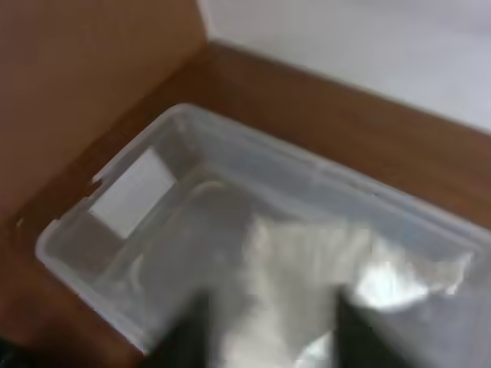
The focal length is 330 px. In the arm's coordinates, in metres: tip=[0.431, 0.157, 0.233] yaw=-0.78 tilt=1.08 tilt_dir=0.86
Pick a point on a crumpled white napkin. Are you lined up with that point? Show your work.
Crumpled white napkin: at (299, 260)
Spot straight below the gripper: below the image
Offset right in the image: about -0.001 m
Offset up in the image: about 0.109 m
Image right, in the arm's axes = (cos(yaw), sin(yaw)) = (cos(-0.78), sin(-0.78)) = (0.711, -0.703)
Image up, in the arm's axes = (-sin(yaw), cos(yaw)) = (0.703, 0.711)
Move = offset right * image right + offset up * image up = -0.001 * (0.711, -0.703) + 0.109 * (0.703, 0.711) = (0.076, 0.078) m
Goal = tip + move = (0.431, 0.157) + (0.076, 0.078) = (0.507, 0.235) m
Distance to move = sqrt(0.076^2 + 0.078^2) = 0.109 m
Lined up (within 0.02 m)? 0.109 >= 0.02, so no
